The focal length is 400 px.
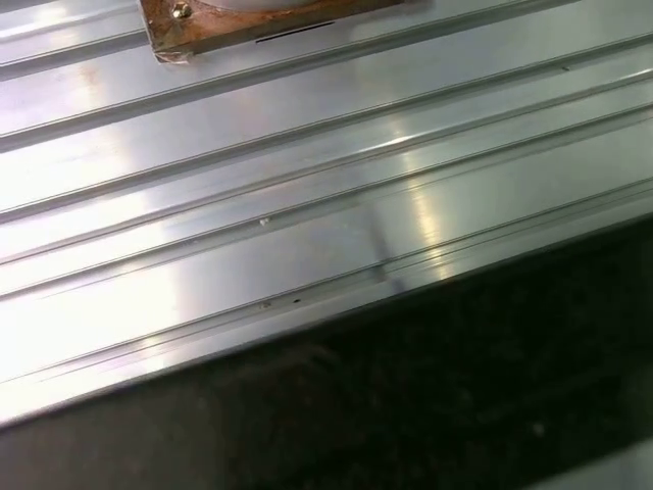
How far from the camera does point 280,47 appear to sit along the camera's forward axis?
220 millimetres

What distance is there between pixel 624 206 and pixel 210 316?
0.22 m

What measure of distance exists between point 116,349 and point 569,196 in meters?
0.25

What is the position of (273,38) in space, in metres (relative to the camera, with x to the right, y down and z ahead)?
(-0.029, -0.116, 0.220)

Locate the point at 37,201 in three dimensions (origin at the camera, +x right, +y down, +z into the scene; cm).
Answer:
(-14.8, -2.5, 20.4)

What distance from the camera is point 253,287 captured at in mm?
202

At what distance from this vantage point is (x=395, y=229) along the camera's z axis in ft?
0.69

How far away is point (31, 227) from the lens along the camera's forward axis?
0.665 ft

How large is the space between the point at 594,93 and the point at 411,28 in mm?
111

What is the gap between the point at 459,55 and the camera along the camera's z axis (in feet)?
0.74

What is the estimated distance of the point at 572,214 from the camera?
212mm

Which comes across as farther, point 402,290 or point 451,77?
point 451,77

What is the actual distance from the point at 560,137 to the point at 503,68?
0.165 ft

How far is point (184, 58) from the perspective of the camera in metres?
0.21

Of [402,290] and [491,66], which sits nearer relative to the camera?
[402,290]

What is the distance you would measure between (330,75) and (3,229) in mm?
187

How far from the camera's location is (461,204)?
0.21m

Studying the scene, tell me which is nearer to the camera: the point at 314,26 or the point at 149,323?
the point at 149,323

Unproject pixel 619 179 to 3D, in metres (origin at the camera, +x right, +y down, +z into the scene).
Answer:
(0.160, -0.039, 0.218)

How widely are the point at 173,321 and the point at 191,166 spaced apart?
8.0 centimetres

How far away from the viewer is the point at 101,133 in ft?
0.69
